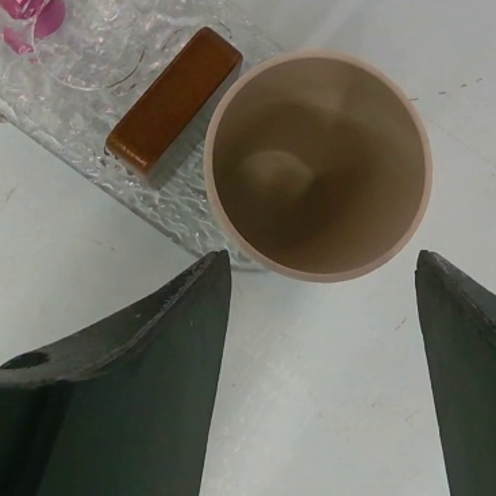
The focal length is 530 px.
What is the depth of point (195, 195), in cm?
27.0
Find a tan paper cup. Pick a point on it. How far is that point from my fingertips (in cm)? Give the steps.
Where the fingertips would meet: pixel (322, 262), depth ≈ 14.9 cm
Tan paper cup: pixel (318, 158), depth ≈ 26.4 cm
Forward = object depth - fingertip depth = 26.4 - 14.9 = 11.5 cm
Right of the fingertips ≈ -0.3 cm
Down from the fingertips ≈ -3.8 cm
Distance = √(forward² + right² + down²) = √(11.5² + (-0.3)² + (-3.8)²) = 12.1 cm
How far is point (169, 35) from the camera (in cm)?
27.8
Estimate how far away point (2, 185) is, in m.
0.253
